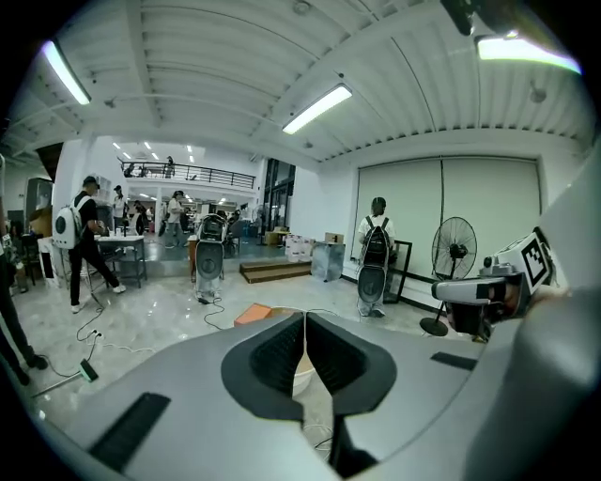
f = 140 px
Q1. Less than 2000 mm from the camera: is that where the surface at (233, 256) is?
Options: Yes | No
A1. No

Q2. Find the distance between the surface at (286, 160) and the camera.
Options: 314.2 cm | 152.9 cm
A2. 314.2 cm

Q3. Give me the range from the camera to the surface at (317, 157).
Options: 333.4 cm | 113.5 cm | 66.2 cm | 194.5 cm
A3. 333.4 cm

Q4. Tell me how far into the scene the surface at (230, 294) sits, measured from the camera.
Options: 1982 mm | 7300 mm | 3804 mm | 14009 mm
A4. 1982 mm

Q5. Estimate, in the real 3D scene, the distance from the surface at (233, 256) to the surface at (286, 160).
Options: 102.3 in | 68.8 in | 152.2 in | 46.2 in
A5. 102.3 in

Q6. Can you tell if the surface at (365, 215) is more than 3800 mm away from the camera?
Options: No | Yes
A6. No

